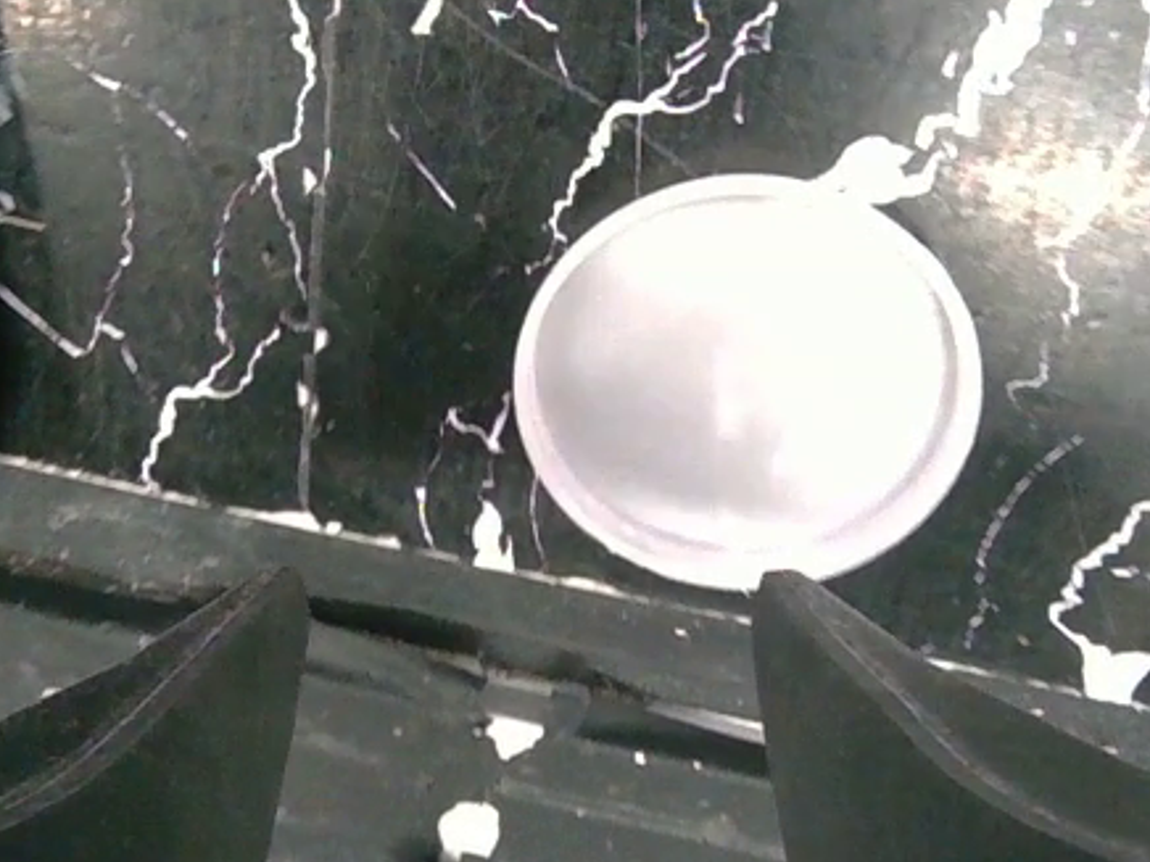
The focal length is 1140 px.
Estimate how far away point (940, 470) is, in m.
0.172
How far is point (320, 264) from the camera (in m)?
0.174
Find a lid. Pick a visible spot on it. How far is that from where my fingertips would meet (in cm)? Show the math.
Where the fingertips would meet: pixel (527, 605), depth ~ 14.9 cm
Lid: pixel (745, 354), depth ~ 16.9 cm
Forward = object depth - fingertip depth = 16.9 - 14.9 = 2.0 cm
Right of the fingertips ~ 3.2 cm
Down from the fingertips ~ -3.4 cm
Distance = sqrt(forward**2 + right**2 + down**2) = sqrt(2.0**2 + 3.2**2 + (-3.4)**2) = 5.1 cm
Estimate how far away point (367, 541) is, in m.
0.202
